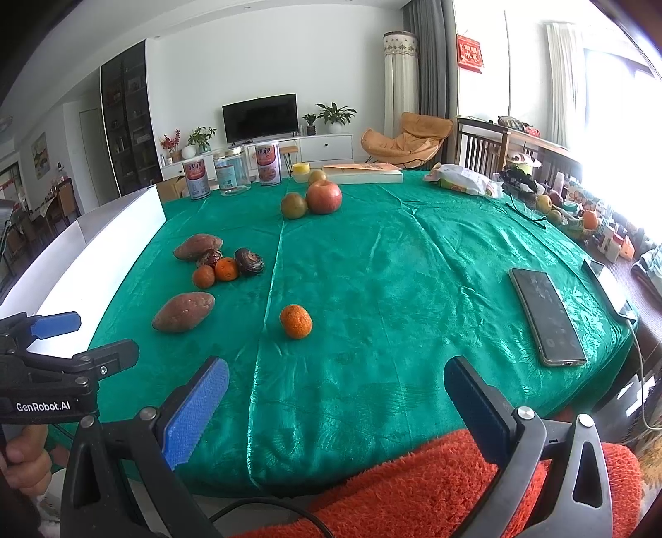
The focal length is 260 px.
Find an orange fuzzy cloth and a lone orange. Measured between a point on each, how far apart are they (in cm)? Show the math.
Orange fuzzy cloth: pixel (413, 488), depth ≈ 10.6 cm
Lone orange: pixel (295, 321), depth ≈ 22.5 cm
Offset across the image ≈ 11.7 cm
Depth offset = 22.5 - 10.6 = 11.9 cm
Straight-line distance = √(offset across the image² + depth offset²) = √(11.7² + 11.9²) = 16.7 cm
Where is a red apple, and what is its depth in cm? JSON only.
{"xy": [323, 197], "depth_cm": 43.4}
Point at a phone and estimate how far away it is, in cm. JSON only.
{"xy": [545, 315], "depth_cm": 22.6}
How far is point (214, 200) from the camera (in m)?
0.59
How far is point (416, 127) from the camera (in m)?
2.09
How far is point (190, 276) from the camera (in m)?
0.33
